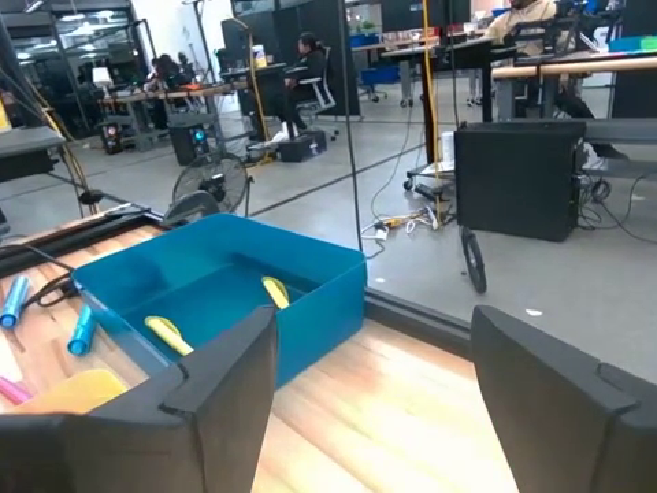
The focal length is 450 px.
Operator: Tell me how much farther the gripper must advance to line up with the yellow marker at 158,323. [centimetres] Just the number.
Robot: 28.2
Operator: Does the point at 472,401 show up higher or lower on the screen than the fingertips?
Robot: lower
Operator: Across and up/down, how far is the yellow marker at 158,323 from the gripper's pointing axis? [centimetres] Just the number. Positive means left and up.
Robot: (18.3, -16.2)
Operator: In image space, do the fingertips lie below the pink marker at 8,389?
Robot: no
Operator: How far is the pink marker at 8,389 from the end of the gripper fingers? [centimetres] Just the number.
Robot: 42.1
